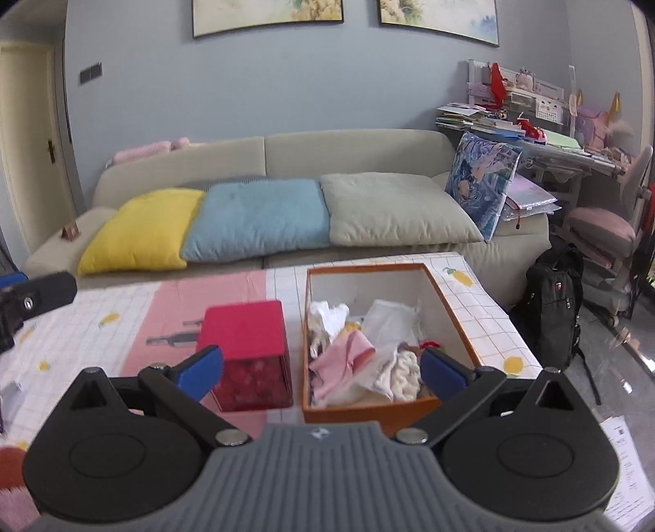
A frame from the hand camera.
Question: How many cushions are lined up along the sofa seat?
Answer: Three

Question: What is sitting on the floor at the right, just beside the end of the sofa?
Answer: A black backpack

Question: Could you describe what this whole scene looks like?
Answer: It's a living room seen from behind a black gripper, with a light-coloured sofa and colourful cushions against a pale blue-grey wall. In front is a table with a white grid-patterned and pink cover, holding a red box and an open box of crumpled fabric items. On the right there is a cluttered desk with a chair, and a dark backpack on the floor.

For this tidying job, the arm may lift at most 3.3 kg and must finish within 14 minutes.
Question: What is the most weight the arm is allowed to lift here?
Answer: 3.3 kg

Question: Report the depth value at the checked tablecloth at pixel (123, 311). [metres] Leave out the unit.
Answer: 0.639

